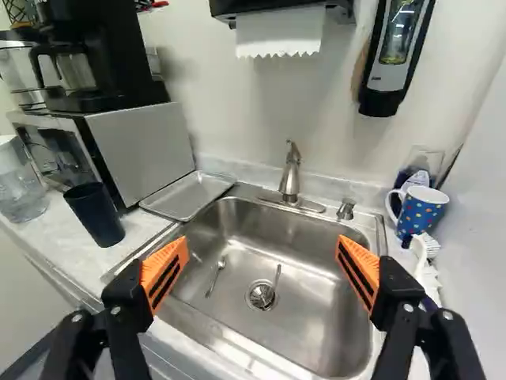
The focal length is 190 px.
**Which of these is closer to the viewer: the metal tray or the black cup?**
The black cup.

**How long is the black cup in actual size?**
~0.175 meters.

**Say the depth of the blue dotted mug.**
~0.440 meters.

